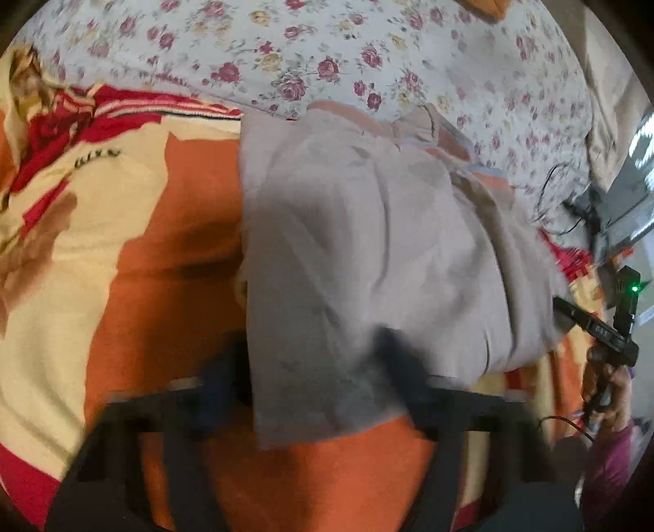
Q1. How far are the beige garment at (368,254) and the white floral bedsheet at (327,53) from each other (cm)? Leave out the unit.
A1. 25.3

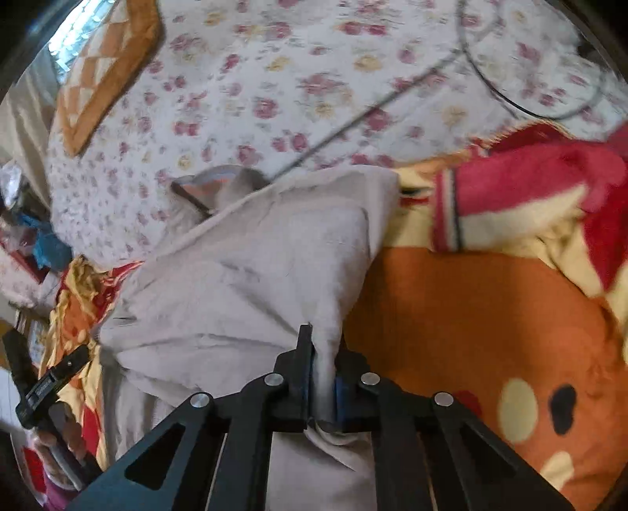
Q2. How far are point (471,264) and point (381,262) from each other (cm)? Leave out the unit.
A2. 7.3

